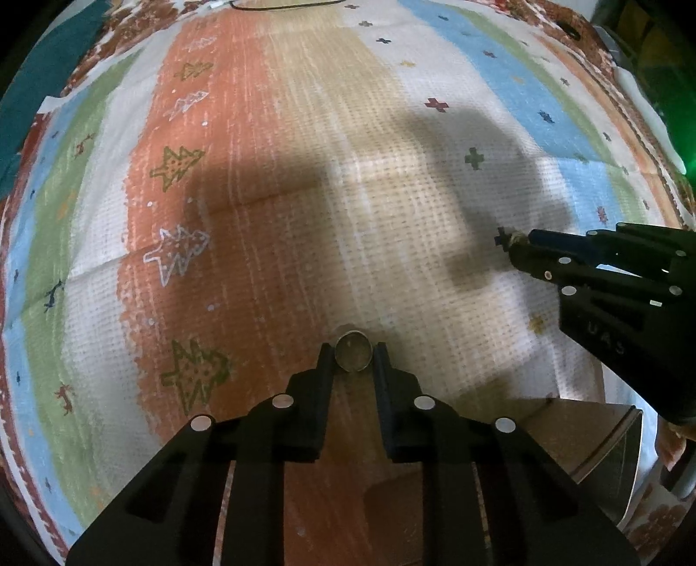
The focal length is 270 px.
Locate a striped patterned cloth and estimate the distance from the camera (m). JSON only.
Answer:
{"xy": [304, 173], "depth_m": 0.138}

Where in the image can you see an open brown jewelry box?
(578, 440)

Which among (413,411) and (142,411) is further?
(142,411)

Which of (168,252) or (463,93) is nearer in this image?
(168,252)

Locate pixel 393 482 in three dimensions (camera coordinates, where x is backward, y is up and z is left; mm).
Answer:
(-109, -100, -21)

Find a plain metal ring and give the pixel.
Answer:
(353,354)

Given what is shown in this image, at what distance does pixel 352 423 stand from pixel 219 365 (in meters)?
0.069

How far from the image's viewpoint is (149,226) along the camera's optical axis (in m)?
0.123

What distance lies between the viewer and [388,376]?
3.65 inches

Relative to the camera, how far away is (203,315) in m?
0.117

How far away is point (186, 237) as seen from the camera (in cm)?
12.4

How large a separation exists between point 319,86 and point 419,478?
0.259m

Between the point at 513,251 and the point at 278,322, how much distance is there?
136 millimetres

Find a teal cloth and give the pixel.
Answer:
(39,96)

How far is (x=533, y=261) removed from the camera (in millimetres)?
121

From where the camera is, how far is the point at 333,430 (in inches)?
4.43

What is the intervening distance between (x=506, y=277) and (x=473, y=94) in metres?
0.165

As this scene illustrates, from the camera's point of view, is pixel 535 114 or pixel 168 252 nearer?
pixel 168 252

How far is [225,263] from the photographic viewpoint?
0.409 feet

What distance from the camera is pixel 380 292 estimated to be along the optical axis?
0.424 feet

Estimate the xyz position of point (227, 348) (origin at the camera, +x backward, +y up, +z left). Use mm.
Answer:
(-115, -29, 59)
